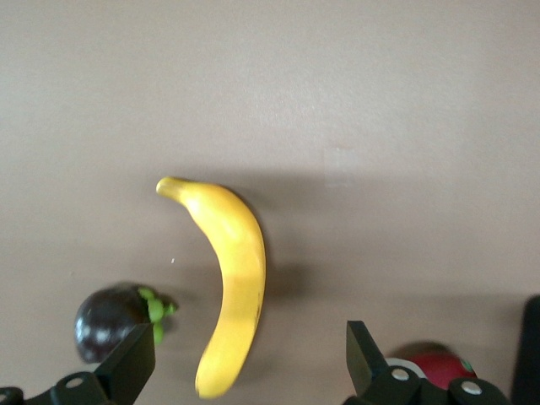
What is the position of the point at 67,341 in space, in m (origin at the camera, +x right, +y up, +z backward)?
(-0.192, -0.126, -0.302)

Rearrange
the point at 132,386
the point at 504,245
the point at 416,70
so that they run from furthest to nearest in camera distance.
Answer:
the point at 504,245 > the point at 416,70 > the point at 132,386

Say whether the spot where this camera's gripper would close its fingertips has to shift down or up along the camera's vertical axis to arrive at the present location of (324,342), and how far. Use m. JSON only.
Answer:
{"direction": "down", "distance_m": 0.059}

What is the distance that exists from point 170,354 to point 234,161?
0.187 m

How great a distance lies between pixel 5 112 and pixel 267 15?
22.6cm

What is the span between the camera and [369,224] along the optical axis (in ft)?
0.876

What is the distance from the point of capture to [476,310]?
27.5 centimetres

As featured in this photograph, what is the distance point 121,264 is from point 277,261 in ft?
0.449

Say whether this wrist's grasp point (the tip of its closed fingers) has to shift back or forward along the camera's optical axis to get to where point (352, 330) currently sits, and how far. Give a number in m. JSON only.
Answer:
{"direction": "back", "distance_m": 0.027}

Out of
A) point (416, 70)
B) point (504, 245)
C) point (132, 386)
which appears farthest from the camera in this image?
point (504, 245)

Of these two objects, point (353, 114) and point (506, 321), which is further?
point (506, 321)

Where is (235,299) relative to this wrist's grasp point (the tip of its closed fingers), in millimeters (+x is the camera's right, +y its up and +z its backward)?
(-17, -8, -81)

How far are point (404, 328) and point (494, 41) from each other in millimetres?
235

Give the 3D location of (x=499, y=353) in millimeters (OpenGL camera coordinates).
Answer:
(196, -128, -281)

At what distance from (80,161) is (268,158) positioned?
15.7 cm

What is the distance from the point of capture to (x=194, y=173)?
0.267 metres

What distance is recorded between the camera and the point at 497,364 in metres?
0.283

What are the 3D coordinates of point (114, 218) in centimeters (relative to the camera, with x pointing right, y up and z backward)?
(-13.5, -1.0, -27.8)

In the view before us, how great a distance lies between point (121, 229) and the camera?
0.279 metres

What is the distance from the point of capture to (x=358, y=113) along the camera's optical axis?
252mm

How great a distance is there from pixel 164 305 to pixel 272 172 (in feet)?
0.488

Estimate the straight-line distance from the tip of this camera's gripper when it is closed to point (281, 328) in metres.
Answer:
0.133

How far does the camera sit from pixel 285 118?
0.255 m

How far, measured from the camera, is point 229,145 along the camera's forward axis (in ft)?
0.859

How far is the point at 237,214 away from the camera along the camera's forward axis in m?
0.247

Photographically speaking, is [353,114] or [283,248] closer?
[353,114]

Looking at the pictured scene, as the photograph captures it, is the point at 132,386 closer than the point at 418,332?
Yes
